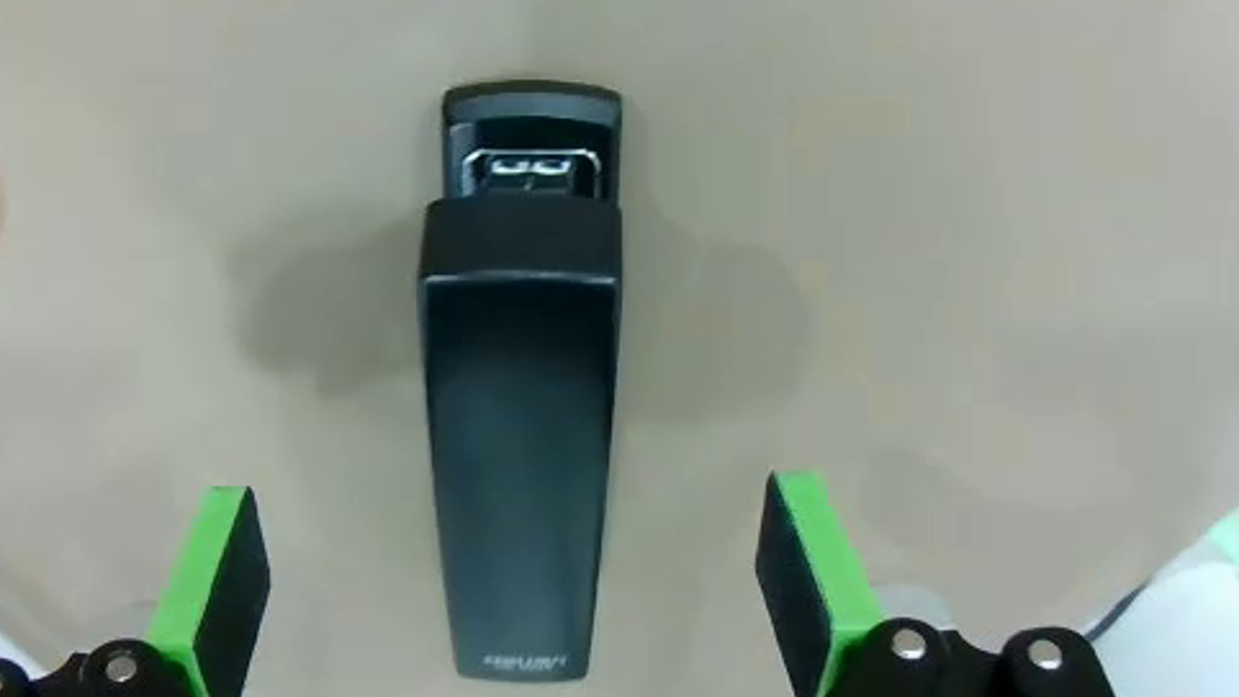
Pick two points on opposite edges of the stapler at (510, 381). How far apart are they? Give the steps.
True size ≈ 2.7 cm
Edges: (425, 381), (615, 381)
Size in pixels = 615 − 425 = 190 px
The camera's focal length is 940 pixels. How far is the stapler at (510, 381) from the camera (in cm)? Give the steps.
Depth = focal length × true size ÷ size in pixels = 940 × 2.7 ÷ 190 = 13.4 cm
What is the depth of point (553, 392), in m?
0.13
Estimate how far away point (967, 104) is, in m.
0.17
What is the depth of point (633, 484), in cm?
20.1
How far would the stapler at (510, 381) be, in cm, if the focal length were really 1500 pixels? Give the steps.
Depth = focal length × true size ÷ size in pixels = 1500 × 2.7 ÷ 190 = 21.3 cm
